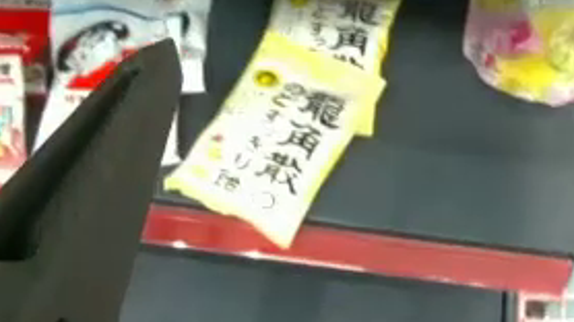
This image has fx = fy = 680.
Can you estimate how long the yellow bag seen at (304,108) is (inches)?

7.1 in.

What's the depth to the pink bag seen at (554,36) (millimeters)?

615 mm.

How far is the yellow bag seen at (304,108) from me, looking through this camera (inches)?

25.8 in.

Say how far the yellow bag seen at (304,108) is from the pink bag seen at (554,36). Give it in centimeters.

24.3 cm.

